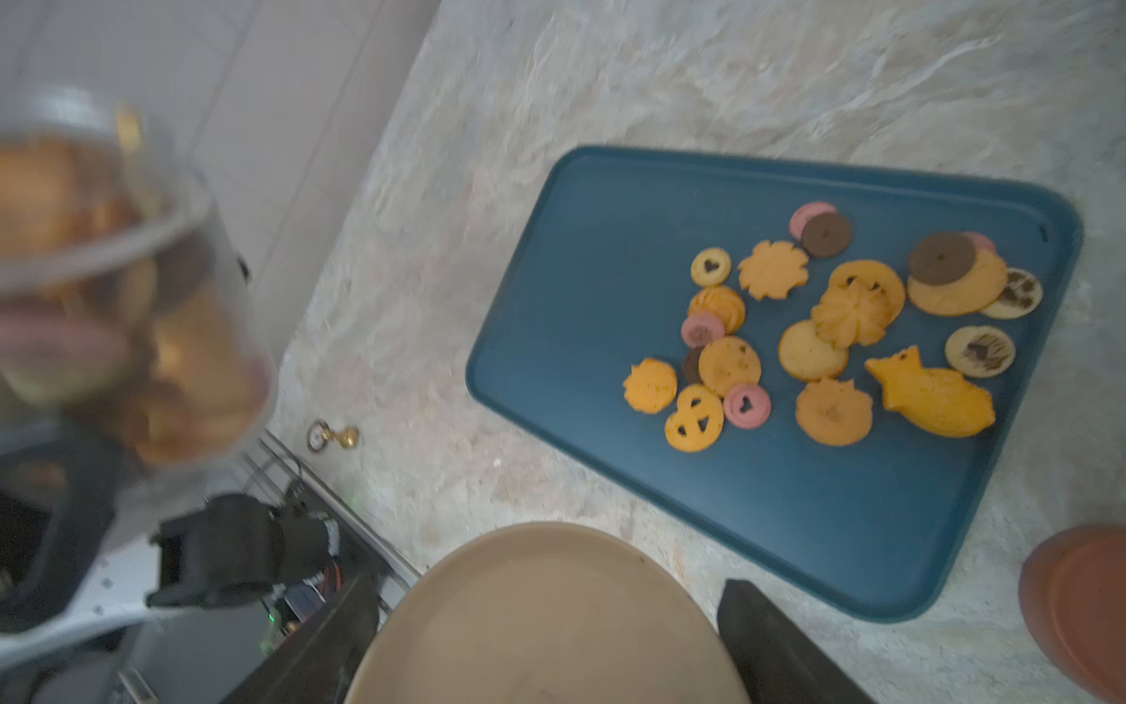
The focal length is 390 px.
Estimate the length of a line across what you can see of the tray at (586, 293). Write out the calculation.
Actual size ≈ 27.7 cm
Edges: (685, 523), (836, 164)
Size in pixels = √((836 − 685)² + (523 − 164)²) = 389 px
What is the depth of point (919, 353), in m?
0.256
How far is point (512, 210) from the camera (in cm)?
45.2
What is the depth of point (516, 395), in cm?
39.3
